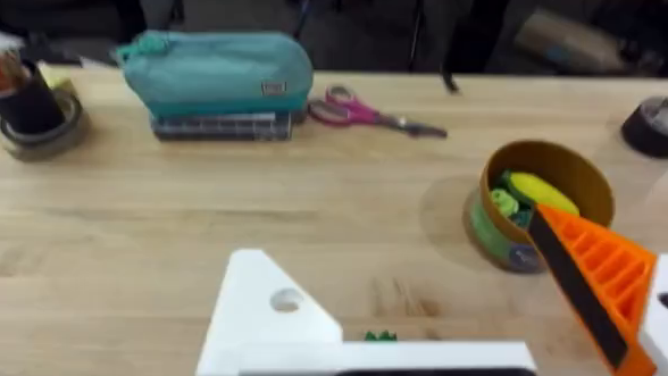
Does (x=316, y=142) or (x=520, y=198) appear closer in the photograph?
(x=520, y=198)

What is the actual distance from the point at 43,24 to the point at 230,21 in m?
1.221

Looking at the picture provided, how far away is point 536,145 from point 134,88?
1.667 ft

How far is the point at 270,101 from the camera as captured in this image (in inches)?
22.47

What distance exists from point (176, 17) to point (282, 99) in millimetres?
1097

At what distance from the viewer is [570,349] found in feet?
1.446

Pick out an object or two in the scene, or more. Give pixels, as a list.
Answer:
- bare white holder [269,328]

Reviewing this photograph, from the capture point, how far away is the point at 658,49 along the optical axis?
7.328 ft

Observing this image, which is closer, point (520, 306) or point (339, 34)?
point (520, 306)

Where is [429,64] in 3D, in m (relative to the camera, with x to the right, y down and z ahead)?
(0.495, -0.637, 2.134)

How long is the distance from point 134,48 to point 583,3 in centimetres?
285.3

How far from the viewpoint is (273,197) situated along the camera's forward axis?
54.4cm

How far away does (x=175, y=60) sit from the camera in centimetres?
53.1

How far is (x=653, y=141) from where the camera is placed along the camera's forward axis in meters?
0.580

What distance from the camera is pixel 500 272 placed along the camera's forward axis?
491 millimetres

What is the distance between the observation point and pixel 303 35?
2.251 metres

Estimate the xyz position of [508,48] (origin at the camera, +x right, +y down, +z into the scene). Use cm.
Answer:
(94.2, -75.4, 223.3)

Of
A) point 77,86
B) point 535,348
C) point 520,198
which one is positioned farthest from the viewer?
point 77,86
